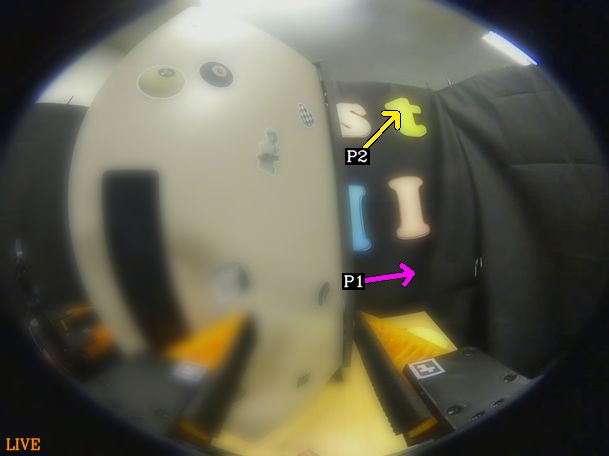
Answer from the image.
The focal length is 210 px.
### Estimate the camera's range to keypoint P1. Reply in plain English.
Estimated at 826 mm.

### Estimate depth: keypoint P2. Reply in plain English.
812 mm from the camera.

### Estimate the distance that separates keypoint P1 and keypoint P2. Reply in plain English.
Estimated: 883 mm.

